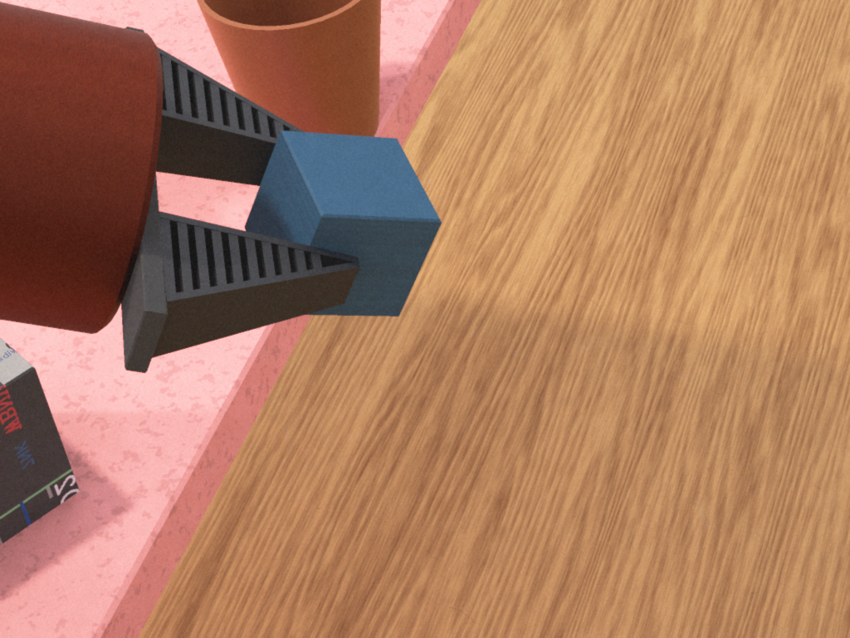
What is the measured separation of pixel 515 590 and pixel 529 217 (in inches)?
18.78

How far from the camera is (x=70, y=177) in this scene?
484 mm

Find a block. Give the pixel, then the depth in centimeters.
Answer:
(350, 212), 52.6 centimeters

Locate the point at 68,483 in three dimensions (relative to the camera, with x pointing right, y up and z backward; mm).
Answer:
(-144, -66, -771)

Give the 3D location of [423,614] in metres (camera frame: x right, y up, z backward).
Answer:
(-0.001, -0.246, -1.598)

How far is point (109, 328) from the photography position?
0.848 m

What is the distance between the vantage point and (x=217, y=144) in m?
0.554

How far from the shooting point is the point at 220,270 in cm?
50.2

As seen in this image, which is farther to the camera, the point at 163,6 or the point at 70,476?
the point at 163,6

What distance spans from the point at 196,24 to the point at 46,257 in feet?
1.779

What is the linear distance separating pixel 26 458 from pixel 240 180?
0.232m

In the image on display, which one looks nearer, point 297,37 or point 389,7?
point 297,37

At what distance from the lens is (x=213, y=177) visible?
0.562m

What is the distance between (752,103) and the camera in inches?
80.27

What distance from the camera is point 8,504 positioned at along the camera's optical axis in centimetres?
75.4

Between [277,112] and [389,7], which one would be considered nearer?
[277,112]

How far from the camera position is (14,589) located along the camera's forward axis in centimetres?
74.6

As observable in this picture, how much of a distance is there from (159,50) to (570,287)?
1.315 metres
